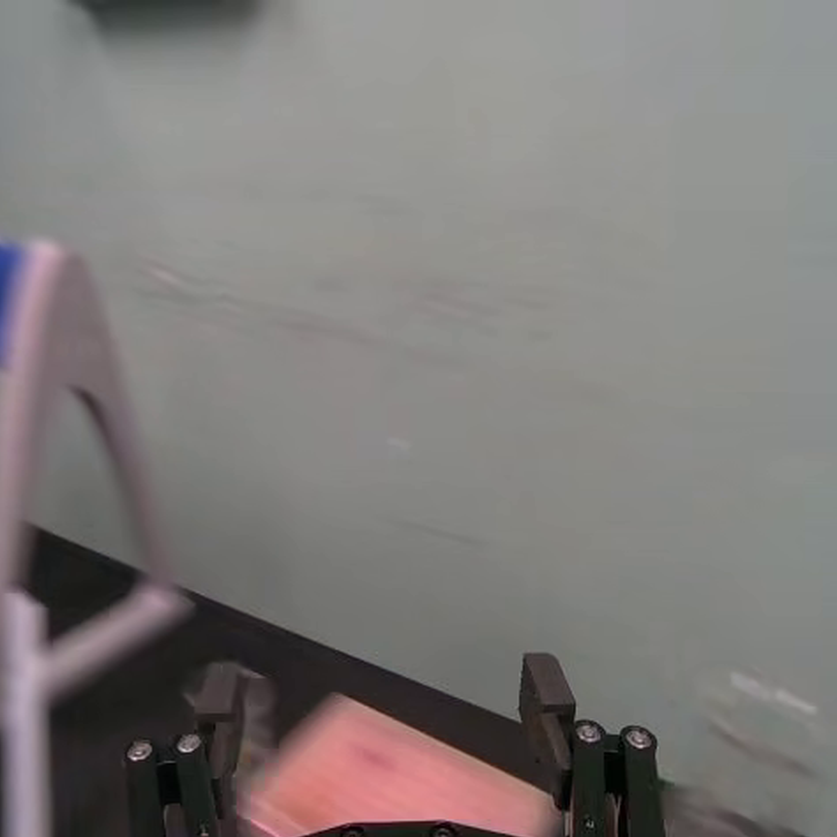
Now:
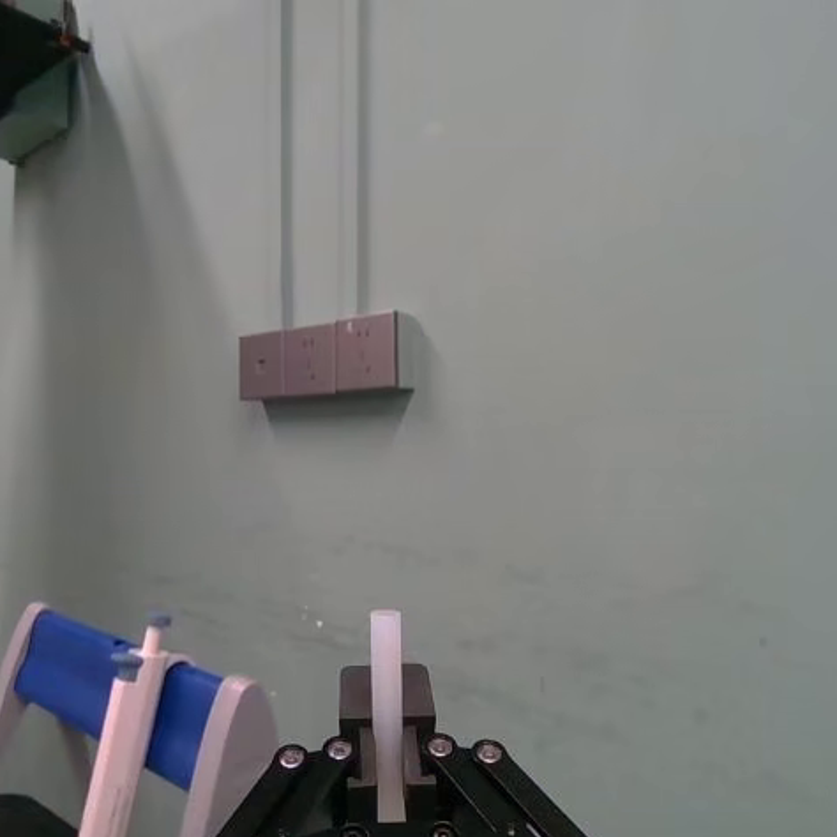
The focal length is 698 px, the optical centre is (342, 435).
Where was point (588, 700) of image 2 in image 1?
[436, 331]
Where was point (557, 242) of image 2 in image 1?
out of view
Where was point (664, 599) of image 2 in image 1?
[519, 225]
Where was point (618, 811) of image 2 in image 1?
[454, 431]
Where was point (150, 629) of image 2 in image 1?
out of view
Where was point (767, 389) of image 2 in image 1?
out of view
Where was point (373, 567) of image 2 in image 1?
[225, 210]
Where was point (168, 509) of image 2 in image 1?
out of view
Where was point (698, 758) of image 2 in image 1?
[530, 377]
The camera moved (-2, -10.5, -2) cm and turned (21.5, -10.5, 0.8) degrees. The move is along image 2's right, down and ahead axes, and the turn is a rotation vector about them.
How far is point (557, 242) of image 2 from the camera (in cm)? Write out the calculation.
In image 1: out of view, so can't triangulate
Depth ≈ 69.3 cm
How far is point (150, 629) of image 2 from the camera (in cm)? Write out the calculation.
In image 1: out of view, so can't triangulate
Depth ≈ 46.5 cm
